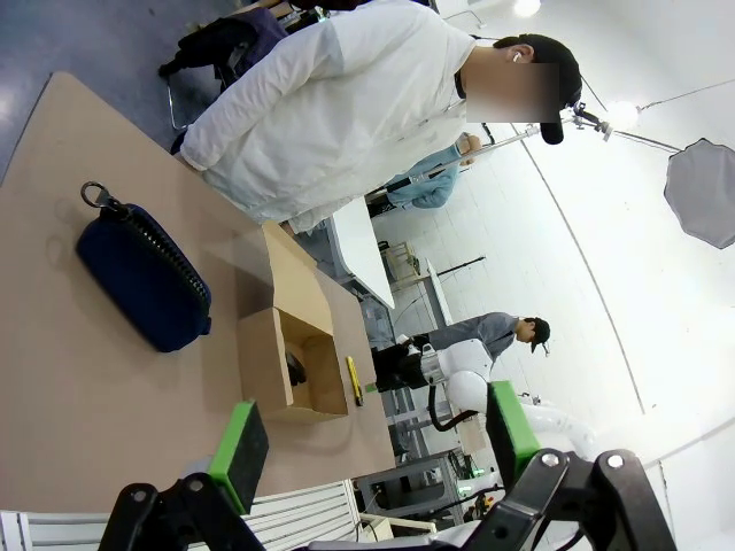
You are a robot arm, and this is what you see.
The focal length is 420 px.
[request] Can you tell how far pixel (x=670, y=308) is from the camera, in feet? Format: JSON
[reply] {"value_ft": 11.7}
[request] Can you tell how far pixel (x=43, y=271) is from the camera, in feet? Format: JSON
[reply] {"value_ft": 1.2}
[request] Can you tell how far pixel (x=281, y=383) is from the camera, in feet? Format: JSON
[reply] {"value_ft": 2.1}
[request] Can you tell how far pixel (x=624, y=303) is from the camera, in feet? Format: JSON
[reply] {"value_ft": 12.5}
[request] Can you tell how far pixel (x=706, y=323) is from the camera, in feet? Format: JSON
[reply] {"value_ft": 10.9}
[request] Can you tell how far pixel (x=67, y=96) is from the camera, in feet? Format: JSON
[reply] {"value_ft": 1.5}
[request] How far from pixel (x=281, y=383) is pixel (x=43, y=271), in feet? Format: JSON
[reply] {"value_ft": 1.3}
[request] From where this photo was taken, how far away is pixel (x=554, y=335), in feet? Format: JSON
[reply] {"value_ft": 13.2}
